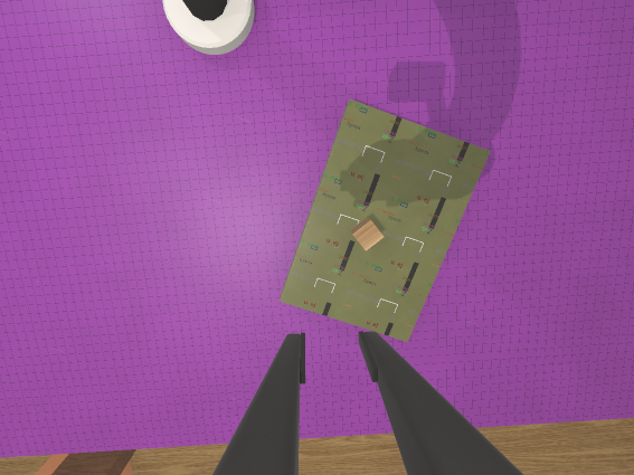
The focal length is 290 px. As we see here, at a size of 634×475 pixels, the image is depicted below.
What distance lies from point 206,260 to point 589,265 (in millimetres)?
475

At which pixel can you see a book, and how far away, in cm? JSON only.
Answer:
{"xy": [405, 206], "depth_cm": 31.7}

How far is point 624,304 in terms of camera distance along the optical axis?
383mm

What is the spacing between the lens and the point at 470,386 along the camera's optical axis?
0.400m

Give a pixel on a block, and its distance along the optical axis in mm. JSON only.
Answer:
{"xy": [366, 234], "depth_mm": 298}

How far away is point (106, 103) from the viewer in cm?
31.2

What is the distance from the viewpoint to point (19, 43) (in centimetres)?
29.6

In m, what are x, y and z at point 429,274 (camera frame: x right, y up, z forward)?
(0.128, -0.041, 0.334)

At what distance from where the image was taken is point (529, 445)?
61.86 inches

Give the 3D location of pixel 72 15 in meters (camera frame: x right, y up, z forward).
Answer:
(-0.262, 0.239, 0.292)

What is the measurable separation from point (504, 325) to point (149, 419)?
1.597ft

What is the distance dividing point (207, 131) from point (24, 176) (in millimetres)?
222

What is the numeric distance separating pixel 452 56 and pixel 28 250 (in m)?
0.545

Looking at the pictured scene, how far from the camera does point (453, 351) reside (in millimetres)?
389

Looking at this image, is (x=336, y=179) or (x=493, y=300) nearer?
(x=336, y=179)

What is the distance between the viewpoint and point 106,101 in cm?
31.1

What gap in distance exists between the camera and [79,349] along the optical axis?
0.370 metres
